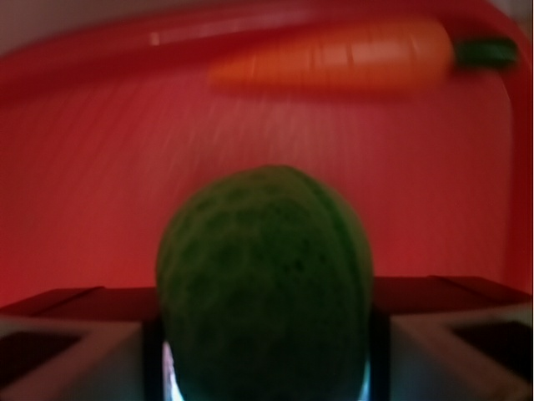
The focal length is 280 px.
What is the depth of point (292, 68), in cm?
11.4
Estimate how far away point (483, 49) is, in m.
0.107
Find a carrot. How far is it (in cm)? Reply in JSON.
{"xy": [406, 53], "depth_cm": 10.7}
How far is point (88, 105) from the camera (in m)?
0.121
